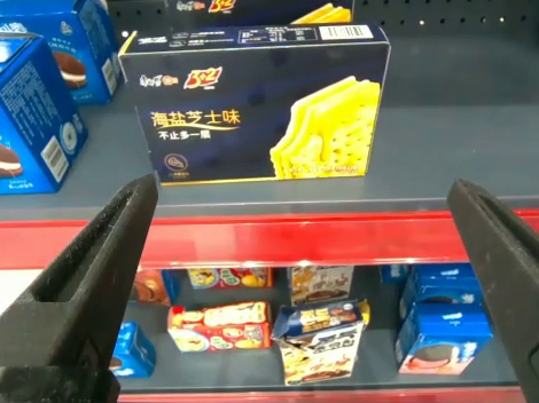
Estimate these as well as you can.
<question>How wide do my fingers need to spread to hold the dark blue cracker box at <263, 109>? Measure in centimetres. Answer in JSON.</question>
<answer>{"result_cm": 10.8}</answer>
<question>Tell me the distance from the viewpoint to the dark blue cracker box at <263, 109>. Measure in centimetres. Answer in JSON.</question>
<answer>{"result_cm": 25.1}</answer>
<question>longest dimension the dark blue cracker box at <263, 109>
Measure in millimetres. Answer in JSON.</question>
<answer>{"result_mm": 163}</answer>
